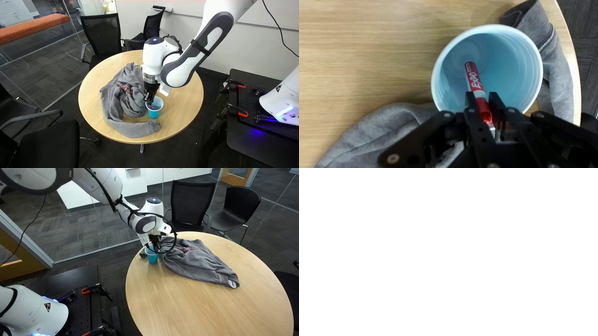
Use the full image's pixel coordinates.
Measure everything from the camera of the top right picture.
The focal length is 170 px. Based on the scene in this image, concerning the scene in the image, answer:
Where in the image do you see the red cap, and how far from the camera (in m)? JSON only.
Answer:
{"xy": [482, 105], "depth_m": 0.156}

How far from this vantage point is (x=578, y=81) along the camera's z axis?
0.982 feet

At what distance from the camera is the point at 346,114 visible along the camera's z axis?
271 millimetres

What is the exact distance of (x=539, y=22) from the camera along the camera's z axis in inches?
8.41

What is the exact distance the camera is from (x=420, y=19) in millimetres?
235

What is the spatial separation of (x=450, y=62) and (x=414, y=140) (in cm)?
16.4

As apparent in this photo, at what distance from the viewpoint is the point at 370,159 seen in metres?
0.274

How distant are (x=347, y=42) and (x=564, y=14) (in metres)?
1.198

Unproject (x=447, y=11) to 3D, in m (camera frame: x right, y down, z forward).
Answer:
(-0.004, -0.100, 0.235)

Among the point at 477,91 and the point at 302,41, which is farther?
the point at 302,41

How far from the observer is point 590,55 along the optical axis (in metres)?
1.133

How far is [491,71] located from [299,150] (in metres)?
0.332

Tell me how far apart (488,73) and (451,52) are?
6.0 centimetres

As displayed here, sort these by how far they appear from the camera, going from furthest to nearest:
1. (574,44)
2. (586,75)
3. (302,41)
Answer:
(586,75) → (574,44) → (302,41)

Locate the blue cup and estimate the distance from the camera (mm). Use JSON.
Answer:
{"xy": [506, 61], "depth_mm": 201}

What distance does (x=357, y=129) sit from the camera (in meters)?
0.251

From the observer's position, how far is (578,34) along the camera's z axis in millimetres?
1078

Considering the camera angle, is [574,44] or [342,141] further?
[574,44]

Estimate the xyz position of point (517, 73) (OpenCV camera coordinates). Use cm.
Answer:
(7.3, -1.2, 18.7)

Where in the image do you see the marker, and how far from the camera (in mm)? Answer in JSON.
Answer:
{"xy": [475, 79], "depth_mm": 189}
